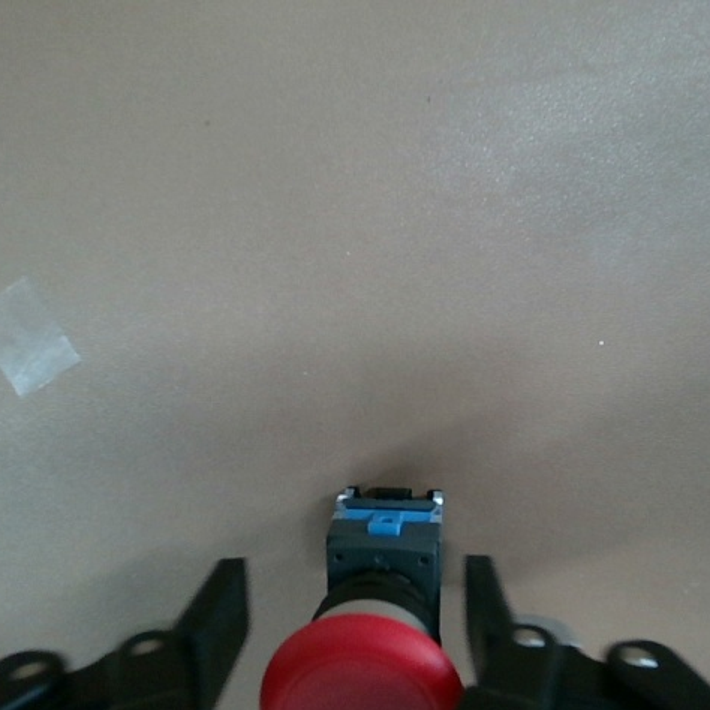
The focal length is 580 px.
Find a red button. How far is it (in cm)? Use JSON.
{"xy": [349, 665], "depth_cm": 10.4}
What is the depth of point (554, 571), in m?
0.179
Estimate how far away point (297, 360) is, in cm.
17.3
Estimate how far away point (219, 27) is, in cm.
16.2
